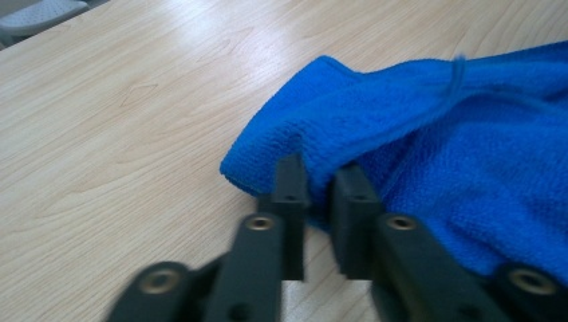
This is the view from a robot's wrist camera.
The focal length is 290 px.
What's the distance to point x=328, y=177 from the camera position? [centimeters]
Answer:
9.4 cm.
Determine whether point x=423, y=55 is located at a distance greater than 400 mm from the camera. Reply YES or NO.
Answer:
NO.
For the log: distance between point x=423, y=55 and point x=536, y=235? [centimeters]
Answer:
15.8 cm.
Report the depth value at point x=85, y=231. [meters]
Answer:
0.161 m.
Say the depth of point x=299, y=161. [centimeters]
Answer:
9.8 cm.
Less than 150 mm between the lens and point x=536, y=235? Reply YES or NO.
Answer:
YES.
